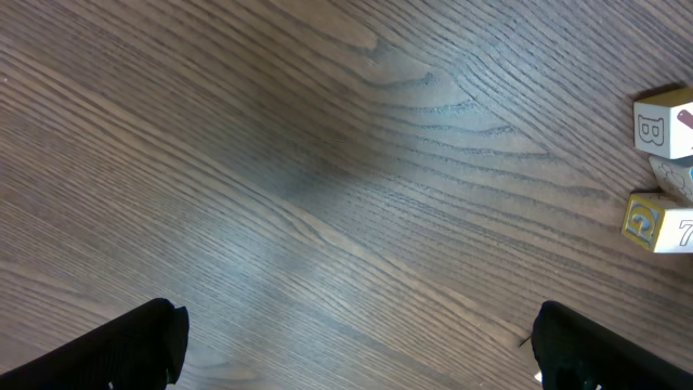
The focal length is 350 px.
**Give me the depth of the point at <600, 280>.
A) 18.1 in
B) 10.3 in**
B) 10.3 in

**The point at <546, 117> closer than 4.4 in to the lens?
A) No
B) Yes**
A) No

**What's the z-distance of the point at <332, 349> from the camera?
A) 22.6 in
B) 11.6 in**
B) 11.6 in

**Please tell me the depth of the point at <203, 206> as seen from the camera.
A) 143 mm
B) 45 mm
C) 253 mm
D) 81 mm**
C) 253 mm

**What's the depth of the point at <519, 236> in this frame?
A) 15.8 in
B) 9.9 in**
B) 9.9 in

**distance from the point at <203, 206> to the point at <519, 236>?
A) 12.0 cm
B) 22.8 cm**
B) 22.8 cm

